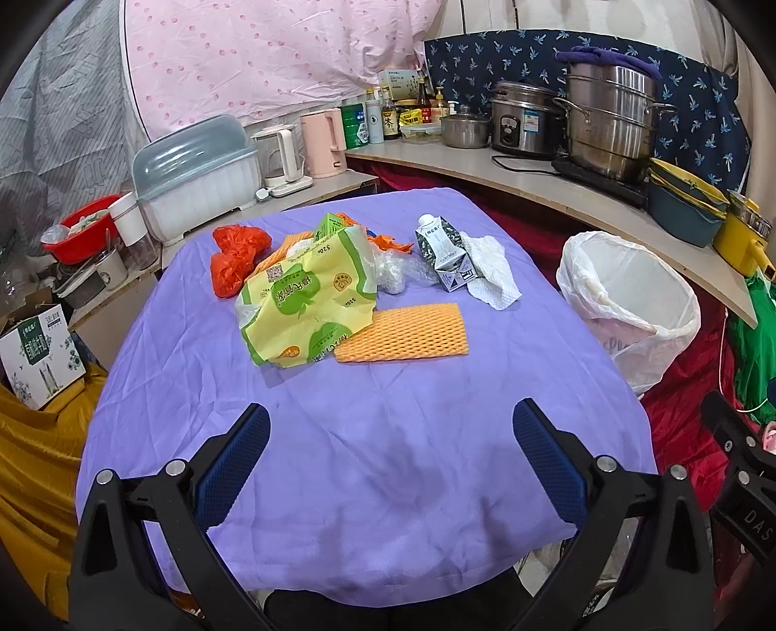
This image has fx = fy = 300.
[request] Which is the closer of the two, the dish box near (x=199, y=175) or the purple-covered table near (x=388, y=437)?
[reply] purple-covered table
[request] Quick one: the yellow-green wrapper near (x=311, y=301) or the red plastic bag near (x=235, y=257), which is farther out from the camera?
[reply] red plastic bag
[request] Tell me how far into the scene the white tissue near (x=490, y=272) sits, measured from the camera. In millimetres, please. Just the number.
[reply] 367
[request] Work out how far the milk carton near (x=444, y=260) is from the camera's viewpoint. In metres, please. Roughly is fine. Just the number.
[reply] 0.36
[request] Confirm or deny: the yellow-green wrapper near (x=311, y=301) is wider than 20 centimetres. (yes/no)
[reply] No.
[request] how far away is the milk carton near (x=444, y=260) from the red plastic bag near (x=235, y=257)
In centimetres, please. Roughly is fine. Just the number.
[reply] 30
